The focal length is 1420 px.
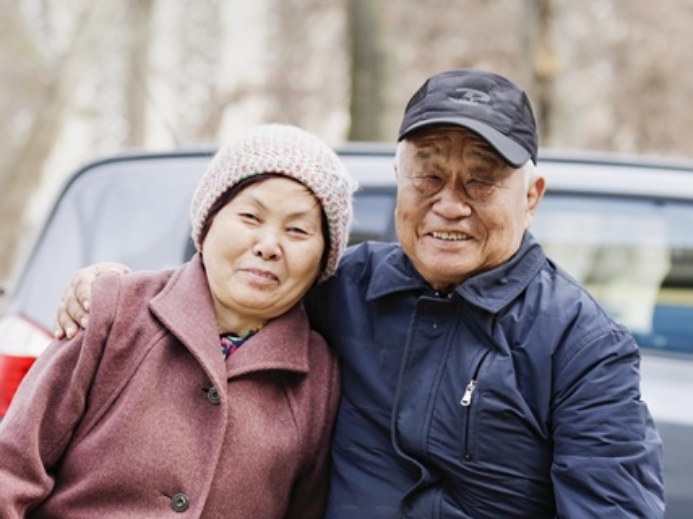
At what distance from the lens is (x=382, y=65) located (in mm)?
12532

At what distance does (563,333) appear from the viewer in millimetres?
2828

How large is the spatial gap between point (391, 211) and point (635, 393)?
175 centimetres

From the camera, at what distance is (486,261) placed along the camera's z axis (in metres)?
2.92

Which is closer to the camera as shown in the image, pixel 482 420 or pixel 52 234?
pixel 482 420

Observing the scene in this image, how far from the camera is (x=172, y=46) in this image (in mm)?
34692

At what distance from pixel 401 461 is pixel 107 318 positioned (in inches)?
25.9

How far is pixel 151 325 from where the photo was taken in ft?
9.51

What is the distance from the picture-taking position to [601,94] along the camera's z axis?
26.3 metres

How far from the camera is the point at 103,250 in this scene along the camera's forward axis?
4201 millimetres

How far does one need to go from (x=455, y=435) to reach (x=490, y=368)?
149 mm

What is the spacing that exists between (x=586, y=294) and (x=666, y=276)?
5.72 ft

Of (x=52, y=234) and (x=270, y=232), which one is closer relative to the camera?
(x=270, y=232)

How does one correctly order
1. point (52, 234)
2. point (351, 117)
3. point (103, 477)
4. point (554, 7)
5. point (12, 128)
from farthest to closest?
point (12, 128)
point (351, 117)
point (554, 7)
point (52, 234)
point (103, 477)

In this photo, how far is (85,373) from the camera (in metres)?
2.83

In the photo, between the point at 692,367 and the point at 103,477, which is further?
the point at 692,367

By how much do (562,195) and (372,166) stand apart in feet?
2.10

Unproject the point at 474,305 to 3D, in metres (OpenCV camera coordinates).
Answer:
(0.26, 0.09, 2.87)

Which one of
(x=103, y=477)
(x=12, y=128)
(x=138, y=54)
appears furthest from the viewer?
(x=12, y=128)

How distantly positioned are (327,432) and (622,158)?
6.85 feet

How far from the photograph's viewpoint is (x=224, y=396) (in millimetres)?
2828

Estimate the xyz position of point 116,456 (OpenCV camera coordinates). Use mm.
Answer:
(-454, 388, 2787)

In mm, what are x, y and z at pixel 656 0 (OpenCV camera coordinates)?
(5514, -4610, 25537)
